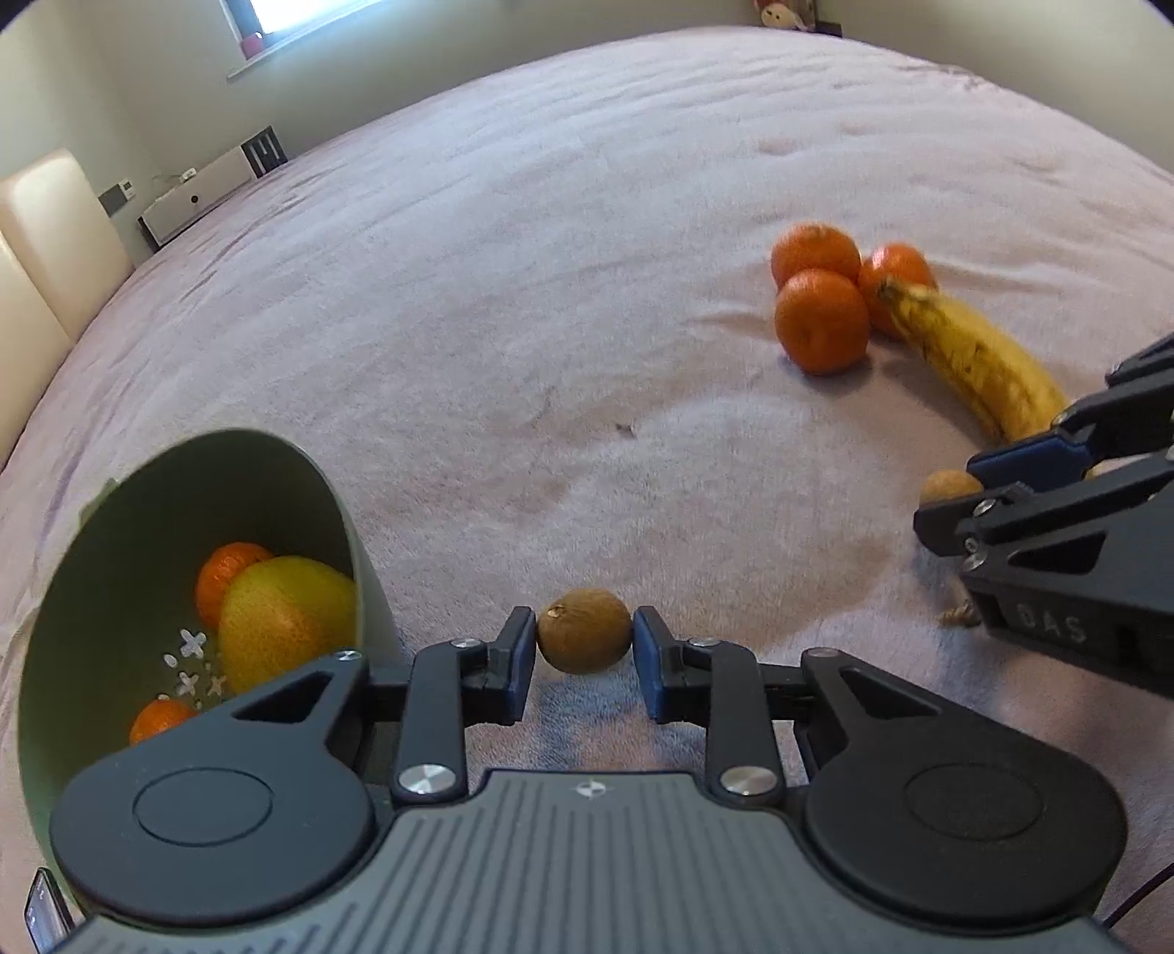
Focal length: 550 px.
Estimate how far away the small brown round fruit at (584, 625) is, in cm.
15.3
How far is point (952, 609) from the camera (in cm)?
15.5
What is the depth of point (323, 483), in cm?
15.4
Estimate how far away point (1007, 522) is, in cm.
10.0
